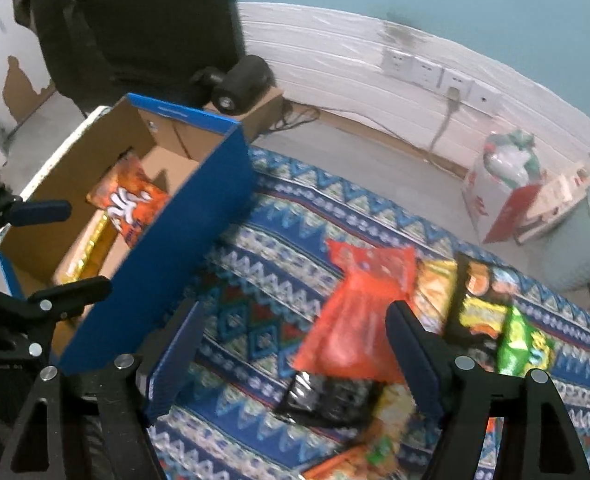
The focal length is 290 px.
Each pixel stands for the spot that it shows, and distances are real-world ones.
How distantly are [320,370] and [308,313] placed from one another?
0.222 feet

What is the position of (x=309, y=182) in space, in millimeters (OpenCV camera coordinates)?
(18, -69, 340)

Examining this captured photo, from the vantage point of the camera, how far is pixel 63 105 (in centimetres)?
133.0

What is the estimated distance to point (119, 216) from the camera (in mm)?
276

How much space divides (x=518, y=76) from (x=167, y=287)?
2.718 feet

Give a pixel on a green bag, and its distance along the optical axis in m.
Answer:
[521,344], 0.202 m

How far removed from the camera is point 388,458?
0.167 metres

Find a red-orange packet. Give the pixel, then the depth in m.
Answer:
(363, 311), 0.235 m

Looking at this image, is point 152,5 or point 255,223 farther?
point 152,5

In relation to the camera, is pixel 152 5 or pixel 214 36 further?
pixel 214 36

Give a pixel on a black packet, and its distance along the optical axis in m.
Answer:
[331, 395], 0.230 m

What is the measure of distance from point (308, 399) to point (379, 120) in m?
0.842

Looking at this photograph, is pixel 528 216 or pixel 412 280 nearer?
pixel 412 280

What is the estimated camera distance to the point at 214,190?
276mm

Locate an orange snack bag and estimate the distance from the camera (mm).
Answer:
[133,204], 278 mm

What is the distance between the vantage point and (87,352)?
194mm

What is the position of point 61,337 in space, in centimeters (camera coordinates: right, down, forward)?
(-28.3, 12.0, 24.7)

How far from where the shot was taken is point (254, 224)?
32.7cm

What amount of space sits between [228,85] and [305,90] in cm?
27.1

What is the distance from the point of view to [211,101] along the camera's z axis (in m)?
0.866

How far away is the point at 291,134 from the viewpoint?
930 millimetres

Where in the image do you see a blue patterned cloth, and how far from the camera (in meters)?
(261, 283), 0.291 meters
